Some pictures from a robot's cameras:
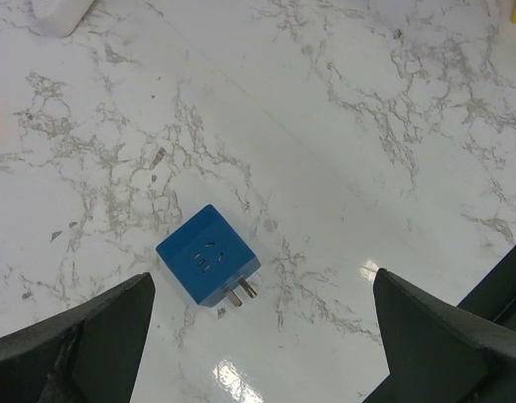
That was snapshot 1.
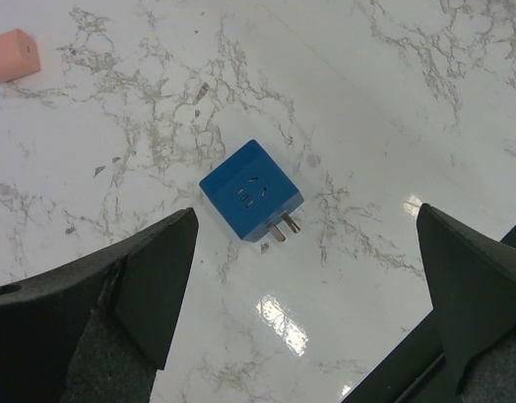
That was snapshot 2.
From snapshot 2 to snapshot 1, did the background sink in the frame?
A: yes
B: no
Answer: A: yes
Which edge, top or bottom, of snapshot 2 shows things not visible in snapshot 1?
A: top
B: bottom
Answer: B: bottom
